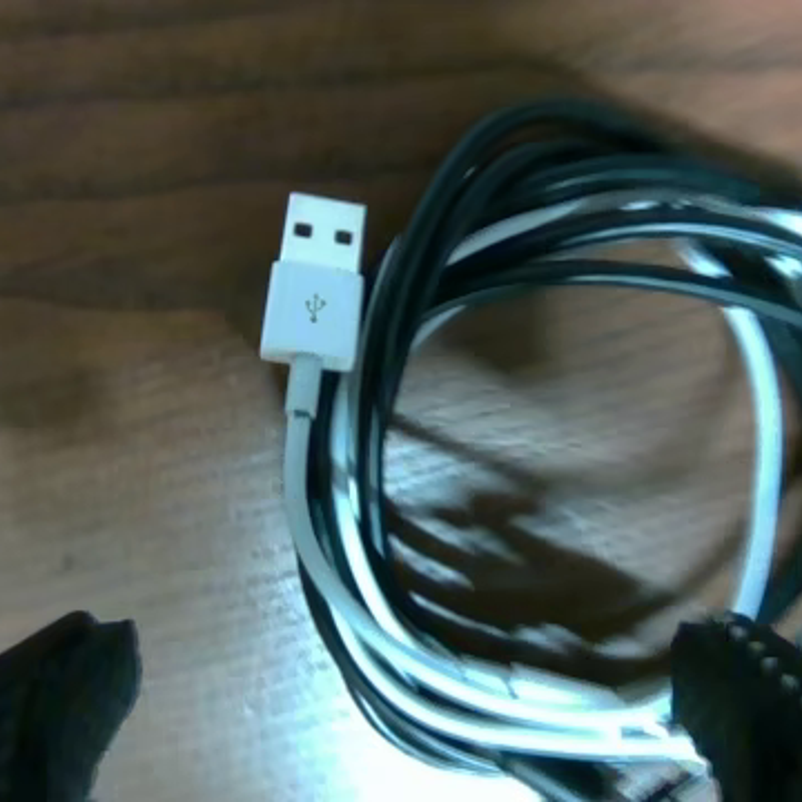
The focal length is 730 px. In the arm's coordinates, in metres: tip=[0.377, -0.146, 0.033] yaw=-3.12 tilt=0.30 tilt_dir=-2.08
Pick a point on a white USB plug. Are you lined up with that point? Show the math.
White USB plug: pixel (317, 281)
Going straight down, the gripper lands at: (383, 592)
Error right in the image ~ -0.009 m
Error up in the image ~ 0.048 m
Image right, in the arm's axes = (cos(yaw), sin(yaw)) = (cos(-3.12), sin(-3.12)) = (-1.000, -0.022)
Image up, in the arm's axes = (-sin(yaw), cos(yaw)) = (0.022, -1.000)
Move = error right * image right + error up * image up = -0.009 * (-1.000, -0.022) + 0.048 * (0.022, -1.000) = (0.010, -0.048) m
Target = tip + move = (0.377, -0.146) + (0.010, -0.048) = (0.387, -0.194) m
Distance to move = sqrt(0.010**2 + (-0.048)**2) = 0.049 m
Lined up (within 0.02 m)? 0.049 >= 0.02, so no
